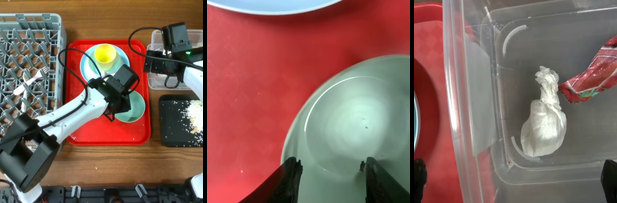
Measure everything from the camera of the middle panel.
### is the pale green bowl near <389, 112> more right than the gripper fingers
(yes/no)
Yes

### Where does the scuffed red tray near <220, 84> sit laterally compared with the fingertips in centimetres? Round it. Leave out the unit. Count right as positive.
-7

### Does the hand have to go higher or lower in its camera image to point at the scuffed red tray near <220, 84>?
up

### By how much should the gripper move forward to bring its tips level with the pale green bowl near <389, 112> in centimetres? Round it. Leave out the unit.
5

